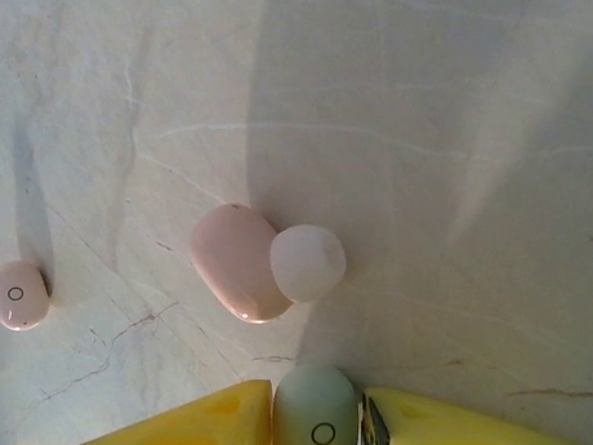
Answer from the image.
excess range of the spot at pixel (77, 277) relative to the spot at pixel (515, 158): 9 centimeters
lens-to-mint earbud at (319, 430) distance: 8 centimeters
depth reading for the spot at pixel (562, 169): 6 centimeters
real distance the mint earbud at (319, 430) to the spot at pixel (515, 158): 5 centimeters
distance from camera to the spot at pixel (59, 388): 18 centimeters
